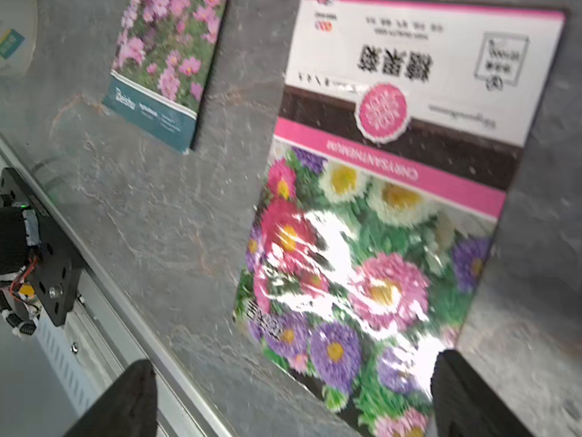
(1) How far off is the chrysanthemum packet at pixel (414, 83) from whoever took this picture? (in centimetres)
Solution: 16.2
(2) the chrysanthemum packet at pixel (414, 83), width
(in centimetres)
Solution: 11.0
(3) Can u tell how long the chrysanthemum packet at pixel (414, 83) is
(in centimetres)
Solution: 17.4
